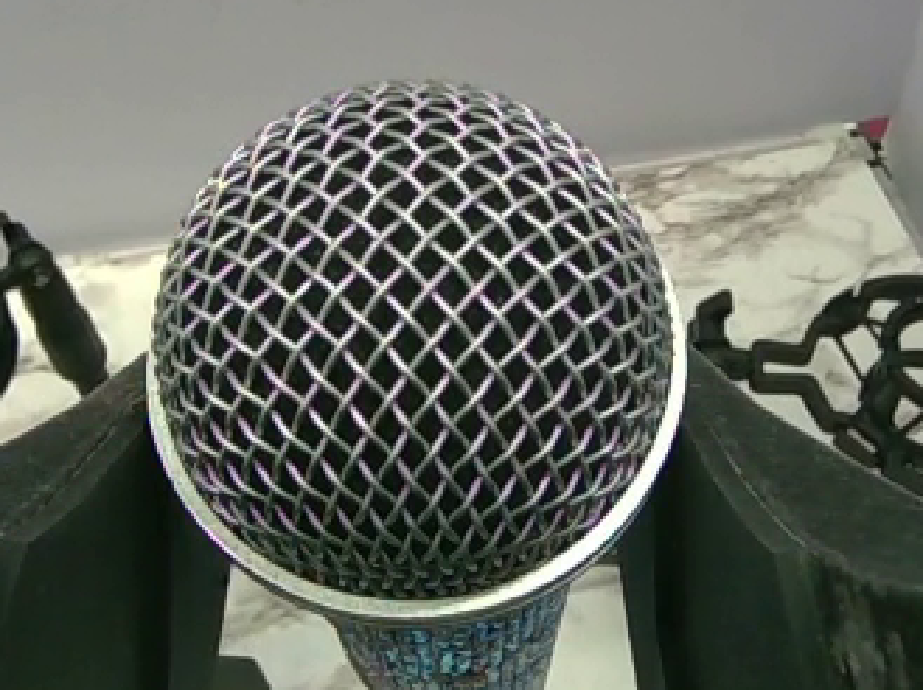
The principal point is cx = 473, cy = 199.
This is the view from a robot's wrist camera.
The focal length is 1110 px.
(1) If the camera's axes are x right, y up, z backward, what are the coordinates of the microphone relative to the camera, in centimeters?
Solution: (-0.4, -1.2, -9.1)
